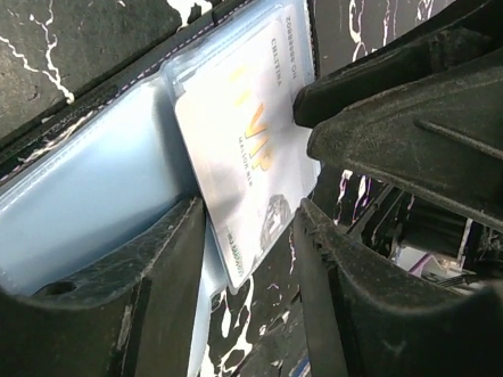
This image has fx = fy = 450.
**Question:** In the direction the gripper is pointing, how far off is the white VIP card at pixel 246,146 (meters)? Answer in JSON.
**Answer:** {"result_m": 0.019}

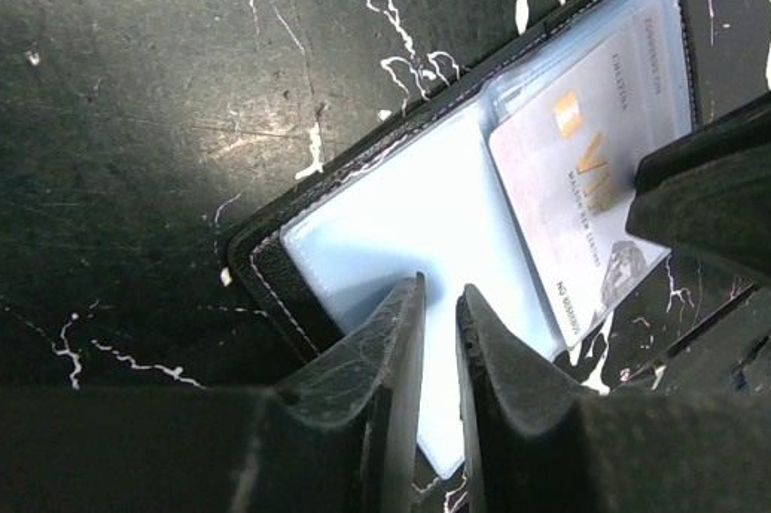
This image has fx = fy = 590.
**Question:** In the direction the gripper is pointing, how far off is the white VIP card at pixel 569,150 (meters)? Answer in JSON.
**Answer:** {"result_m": 0.045}

